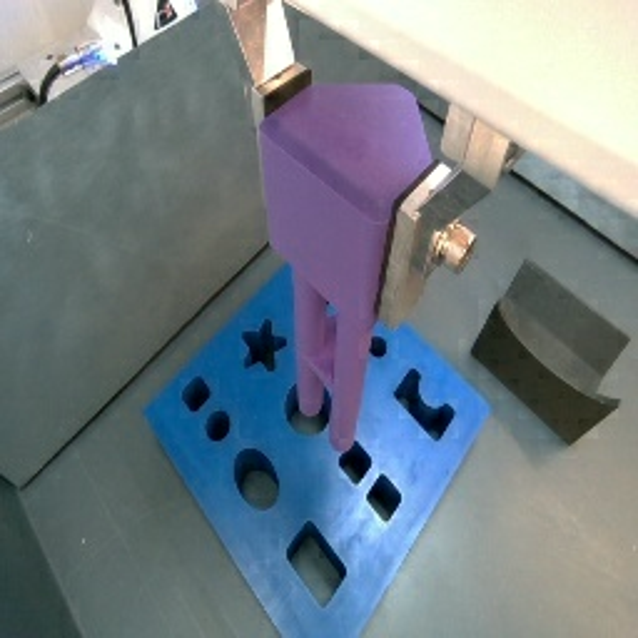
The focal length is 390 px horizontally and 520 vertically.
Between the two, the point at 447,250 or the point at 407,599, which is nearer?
the point at 447,250

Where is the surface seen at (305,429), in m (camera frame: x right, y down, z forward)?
(-0.006, 0.081, 0.388)

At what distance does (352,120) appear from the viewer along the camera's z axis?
13.6 centimetres

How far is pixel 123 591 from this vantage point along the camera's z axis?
0.338m

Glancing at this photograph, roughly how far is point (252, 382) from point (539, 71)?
0.324 m

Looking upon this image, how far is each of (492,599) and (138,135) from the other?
1.496 feet

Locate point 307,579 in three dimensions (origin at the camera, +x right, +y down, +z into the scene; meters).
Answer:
(-0.003, 0.169, 0.339)

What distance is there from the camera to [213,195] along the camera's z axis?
440 millimetres

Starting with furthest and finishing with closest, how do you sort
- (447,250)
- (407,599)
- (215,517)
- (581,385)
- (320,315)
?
(581,385)
(407,599)
(215,517)
(320,315)
(447,250)

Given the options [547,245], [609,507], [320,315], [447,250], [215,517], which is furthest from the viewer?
[547,245]

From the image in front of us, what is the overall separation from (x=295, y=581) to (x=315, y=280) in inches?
8.44

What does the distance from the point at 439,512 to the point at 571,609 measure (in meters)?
0.120

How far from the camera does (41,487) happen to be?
0.373m

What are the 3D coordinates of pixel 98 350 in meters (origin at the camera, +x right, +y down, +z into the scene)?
(-0.212, 0.021, 0.386)

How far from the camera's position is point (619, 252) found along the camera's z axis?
0.490 m

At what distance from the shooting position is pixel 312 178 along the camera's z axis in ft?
0.413

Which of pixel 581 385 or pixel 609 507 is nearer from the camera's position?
pixel 609 507

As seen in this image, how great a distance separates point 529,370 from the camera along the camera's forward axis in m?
0.380

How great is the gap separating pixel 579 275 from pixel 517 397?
6.50 inches

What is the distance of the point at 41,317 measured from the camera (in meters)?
0.346

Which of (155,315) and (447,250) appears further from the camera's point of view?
(155,315)

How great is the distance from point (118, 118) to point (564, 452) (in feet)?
1.626

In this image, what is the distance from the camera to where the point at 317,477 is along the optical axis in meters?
0.328
